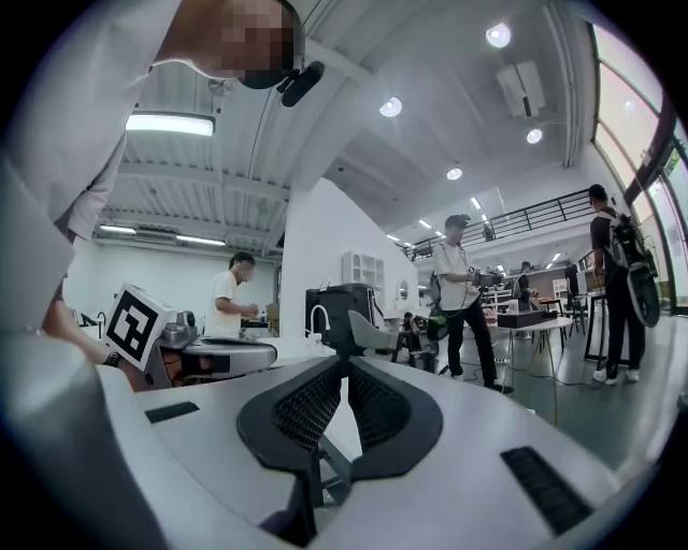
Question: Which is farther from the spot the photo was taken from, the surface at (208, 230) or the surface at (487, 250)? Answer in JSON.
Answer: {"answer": "surface at (487, 250)"}

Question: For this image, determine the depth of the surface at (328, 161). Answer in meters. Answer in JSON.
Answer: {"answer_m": 1.51}

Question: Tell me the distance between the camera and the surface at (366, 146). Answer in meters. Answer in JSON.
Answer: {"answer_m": 4.10}

